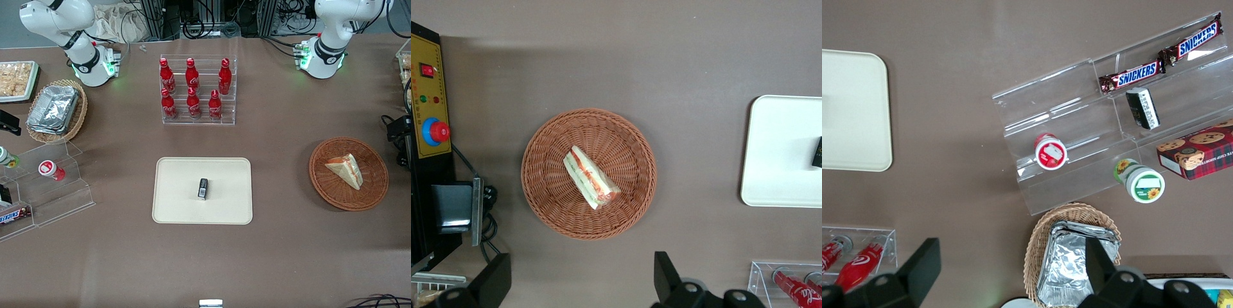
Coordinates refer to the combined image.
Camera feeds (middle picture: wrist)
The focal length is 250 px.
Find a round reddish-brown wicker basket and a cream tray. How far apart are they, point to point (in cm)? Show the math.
Round reddish-brown wicker basket: pixel (550, 186), depth ≈ 58.2 cm
Cream tray: pixel (781, 153), depth ≈ 58.9 cm
Offset across the image ≈ 55.3 cm
Depth offset = 58.9 - 58.2 = 0.7 cm
Distance = √(offset across the image² + depth offset²) = √(55.3² + 0.7²) = 55.3 cm
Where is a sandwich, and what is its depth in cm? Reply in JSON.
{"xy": [591, 178], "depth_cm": 49.2}
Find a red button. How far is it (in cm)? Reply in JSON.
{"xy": [441, 131], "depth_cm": 51.1}
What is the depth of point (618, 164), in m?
0.576
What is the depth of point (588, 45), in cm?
54.6
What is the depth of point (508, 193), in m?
0.599
